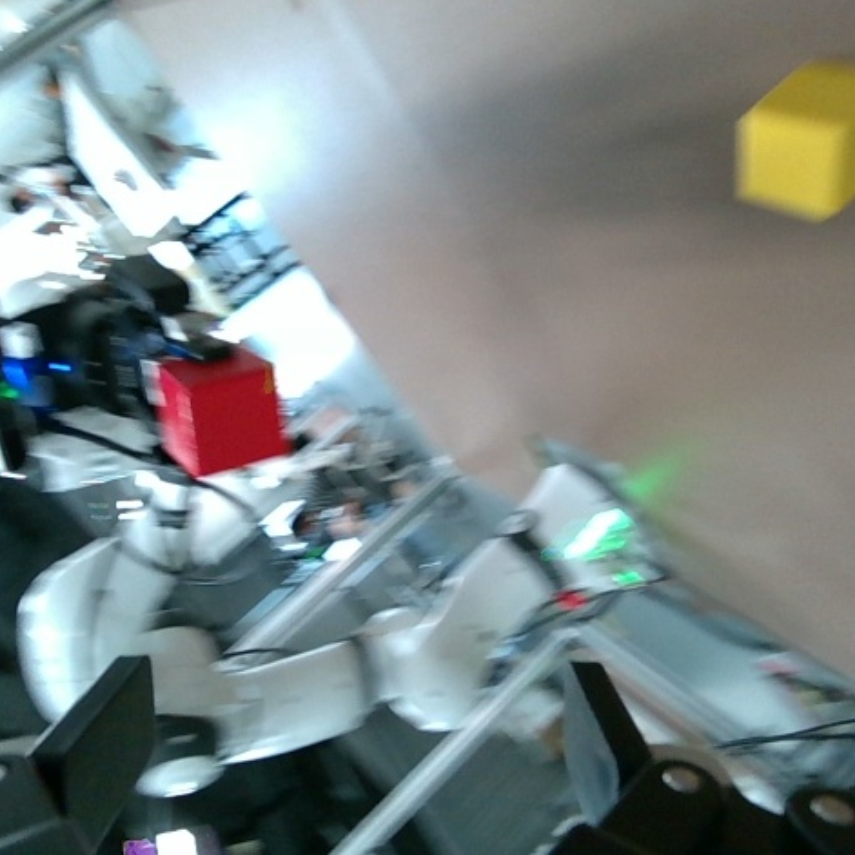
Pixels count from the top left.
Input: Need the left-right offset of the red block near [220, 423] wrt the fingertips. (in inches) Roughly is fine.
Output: Roughly 3 in to the left for the red block near [220, 423].
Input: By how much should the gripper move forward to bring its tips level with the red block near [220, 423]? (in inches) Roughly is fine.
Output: About 8 in, forward only.
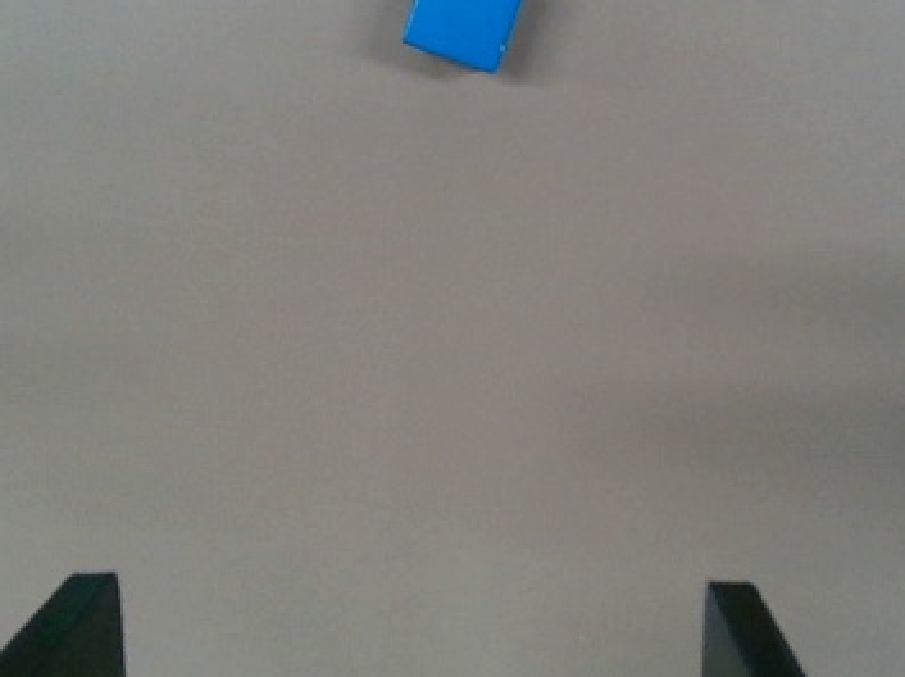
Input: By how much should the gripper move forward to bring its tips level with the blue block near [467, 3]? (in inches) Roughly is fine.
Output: About 14 in, forward only.
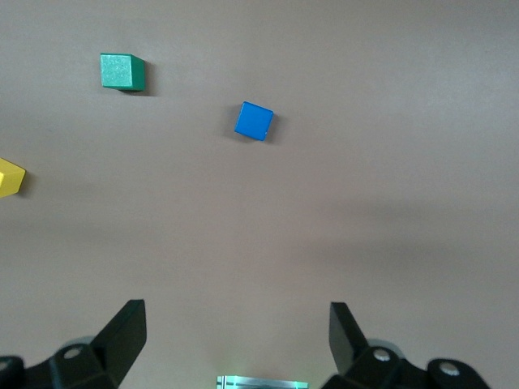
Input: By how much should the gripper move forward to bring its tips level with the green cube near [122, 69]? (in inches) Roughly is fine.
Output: About 13 in, forward only.
